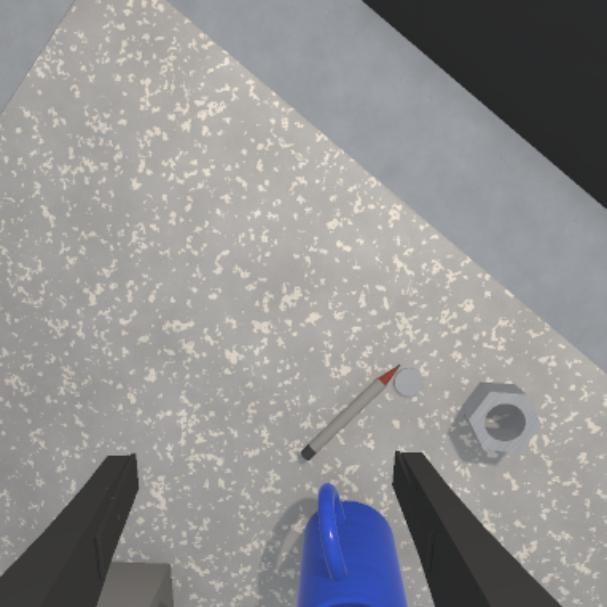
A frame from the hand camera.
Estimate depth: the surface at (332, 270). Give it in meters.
0.321 metres.
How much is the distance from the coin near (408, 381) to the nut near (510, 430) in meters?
0.071 metres.
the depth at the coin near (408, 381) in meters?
0.328 metres.
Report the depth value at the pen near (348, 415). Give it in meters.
0.327 metres.
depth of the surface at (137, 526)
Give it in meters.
0.359 metres.
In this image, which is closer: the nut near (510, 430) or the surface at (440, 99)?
The nut near (510, 430).
